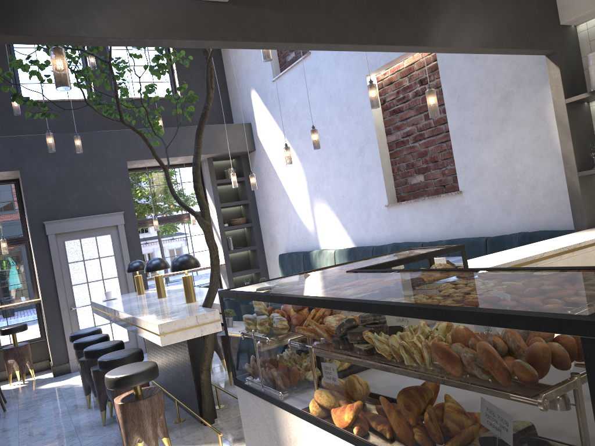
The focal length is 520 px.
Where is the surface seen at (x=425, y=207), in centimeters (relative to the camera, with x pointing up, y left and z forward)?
(23, -142, 569)

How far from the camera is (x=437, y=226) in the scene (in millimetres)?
5583

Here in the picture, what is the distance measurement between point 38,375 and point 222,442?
5014 mm

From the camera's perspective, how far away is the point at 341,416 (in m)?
1.61

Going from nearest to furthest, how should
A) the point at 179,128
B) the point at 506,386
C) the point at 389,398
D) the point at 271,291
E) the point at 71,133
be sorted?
the point at 506,386, the point at 389,398, the point at 271,291, the point at 71,133, the point at 179,128

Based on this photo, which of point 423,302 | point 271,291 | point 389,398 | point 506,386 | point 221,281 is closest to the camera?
point 506,386

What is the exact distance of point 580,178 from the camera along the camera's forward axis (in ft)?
12.6

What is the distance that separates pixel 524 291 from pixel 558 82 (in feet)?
10.7

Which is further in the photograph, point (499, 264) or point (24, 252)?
point (24, 252)

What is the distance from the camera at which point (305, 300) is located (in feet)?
5.57

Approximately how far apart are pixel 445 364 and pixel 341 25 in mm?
2254

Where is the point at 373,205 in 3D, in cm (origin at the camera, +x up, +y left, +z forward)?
(28, -96, 648)

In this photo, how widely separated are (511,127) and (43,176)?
20.7ft

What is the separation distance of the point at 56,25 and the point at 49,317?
619cm

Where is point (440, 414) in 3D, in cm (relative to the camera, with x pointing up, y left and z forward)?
(-44, -34, 121)

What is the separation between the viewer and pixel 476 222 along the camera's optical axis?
16.8ft

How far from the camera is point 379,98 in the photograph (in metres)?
6.30

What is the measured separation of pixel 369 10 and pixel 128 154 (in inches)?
235

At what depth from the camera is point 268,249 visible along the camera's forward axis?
9.34m

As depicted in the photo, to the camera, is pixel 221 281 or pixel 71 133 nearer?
pixel 71 133

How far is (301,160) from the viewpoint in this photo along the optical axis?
7.87m

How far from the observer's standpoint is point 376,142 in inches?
246
